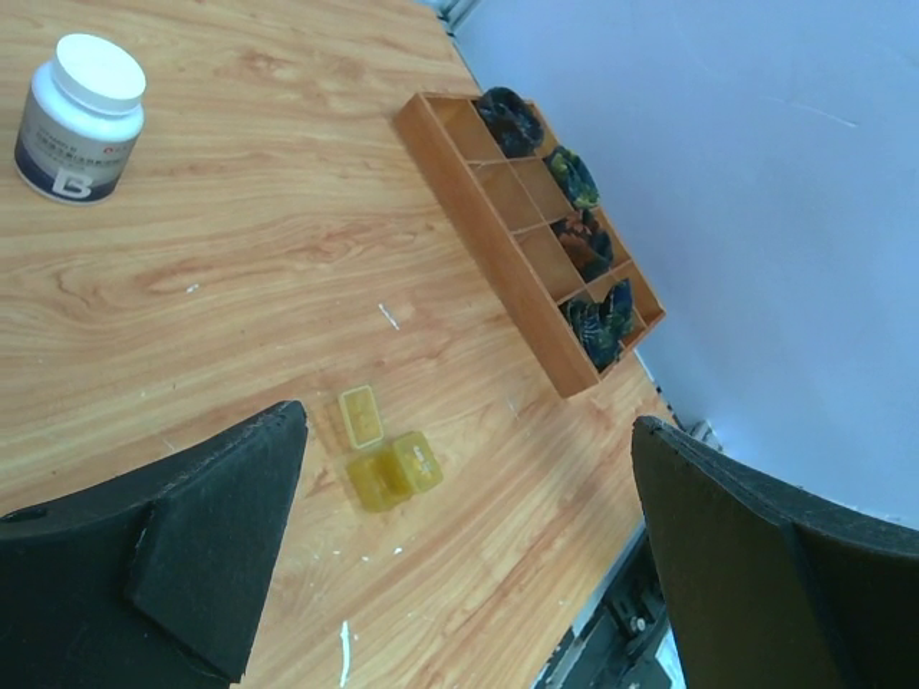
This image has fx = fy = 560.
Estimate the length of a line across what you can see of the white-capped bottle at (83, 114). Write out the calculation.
Real size ≈ 9.3 cm
Edge pixels: (58, 198), (107, 39)
Size in the image = √((107 - 58)² + (198 - 39)²) = 166 px
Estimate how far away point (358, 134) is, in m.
0.547
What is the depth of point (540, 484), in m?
0.507
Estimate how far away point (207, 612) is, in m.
0.097
